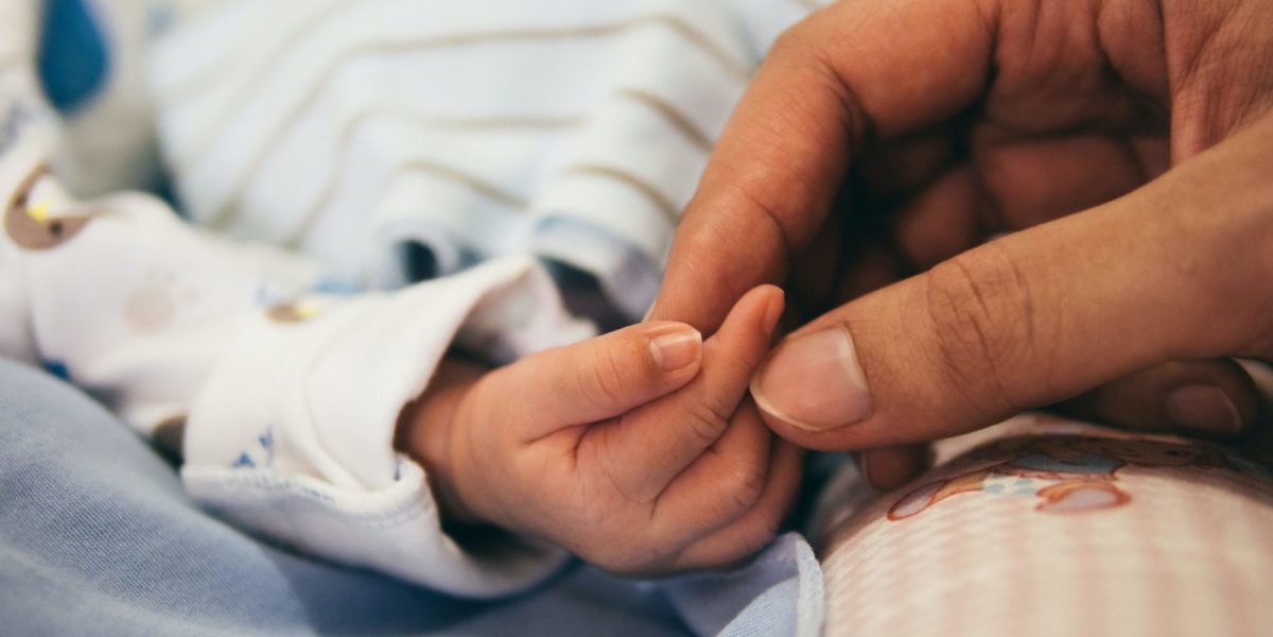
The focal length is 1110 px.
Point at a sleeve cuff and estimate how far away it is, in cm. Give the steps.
Position in the image: (346, 414)
Edges: (221, 514), (556, 295)
Apparent size = sqrt((556 - 221)^2 + (514 - 295)^2) = 400 px
Actual size ≈ 5.2 cm
Depth = focal length * actual size / apparent size = 1110 * 5.2 / 400 = 14.4 cm
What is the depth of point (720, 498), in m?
0.122
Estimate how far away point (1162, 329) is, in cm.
10.2
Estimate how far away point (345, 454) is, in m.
0.139
